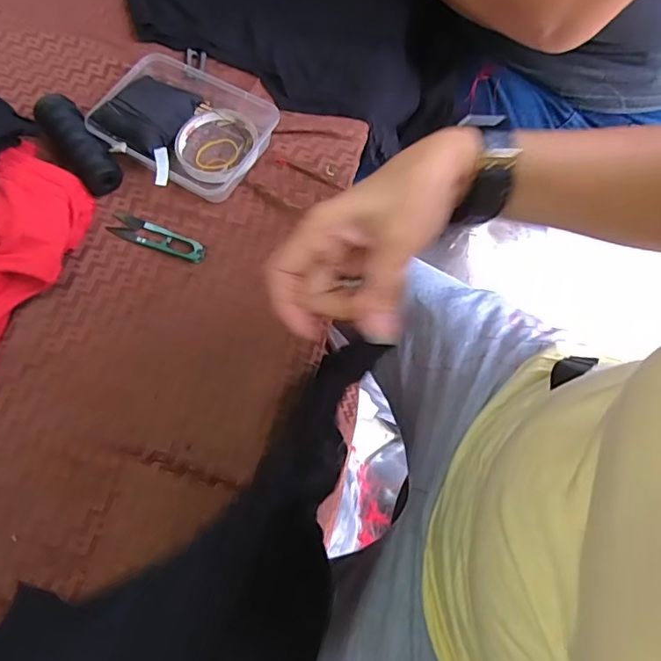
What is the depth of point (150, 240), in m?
0.494
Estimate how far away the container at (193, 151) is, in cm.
52.7
